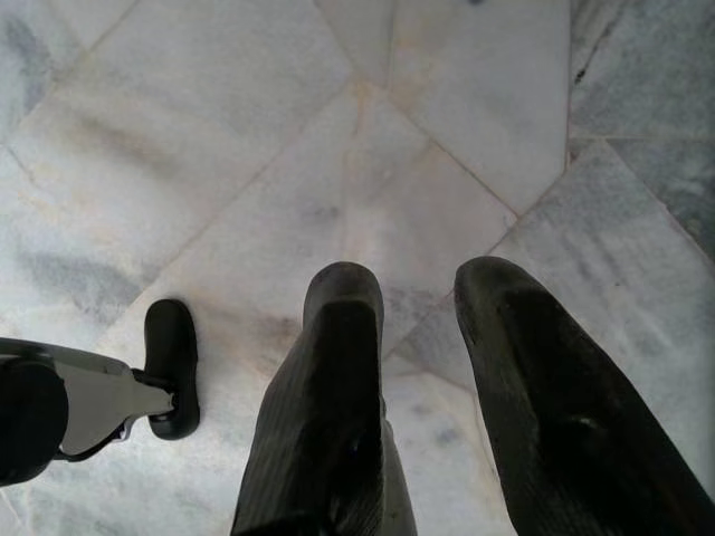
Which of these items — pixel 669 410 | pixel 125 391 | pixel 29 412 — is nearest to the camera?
pixel 29 412

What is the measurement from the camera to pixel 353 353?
0.063 meters

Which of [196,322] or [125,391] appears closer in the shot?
[125,391]

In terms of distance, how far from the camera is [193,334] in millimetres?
649

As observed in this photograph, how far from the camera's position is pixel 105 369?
0.430 m

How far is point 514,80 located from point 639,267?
12.60 inches

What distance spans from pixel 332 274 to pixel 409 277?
1.852ft

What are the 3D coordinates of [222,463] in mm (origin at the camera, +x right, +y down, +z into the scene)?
(-193, 284, 644)

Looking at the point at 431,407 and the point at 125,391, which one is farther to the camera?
the point at 431,407

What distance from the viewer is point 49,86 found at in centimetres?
67.9

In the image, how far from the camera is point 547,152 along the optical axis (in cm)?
64.0

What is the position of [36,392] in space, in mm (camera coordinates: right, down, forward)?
(-235, 92, 328)

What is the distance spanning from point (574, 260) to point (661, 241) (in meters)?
0.126

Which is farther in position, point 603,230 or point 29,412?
point 603,230

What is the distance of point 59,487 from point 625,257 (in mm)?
887

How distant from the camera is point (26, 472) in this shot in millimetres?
317

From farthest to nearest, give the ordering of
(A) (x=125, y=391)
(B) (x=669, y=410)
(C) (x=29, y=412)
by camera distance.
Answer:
(B) (x=669, y=410), (A) (x=125, y=391), (C) (x=29, y=412)

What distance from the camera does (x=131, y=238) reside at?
2.169 ft

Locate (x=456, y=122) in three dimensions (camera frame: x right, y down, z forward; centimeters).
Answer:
(14.2, -20.6, 64.4)

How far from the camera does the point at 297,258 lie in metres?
0.646

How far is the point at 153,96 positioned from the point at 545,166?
0.583m

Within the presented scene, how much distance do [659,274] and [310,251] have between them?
0.497 m

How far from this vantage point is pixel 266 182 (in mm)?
652
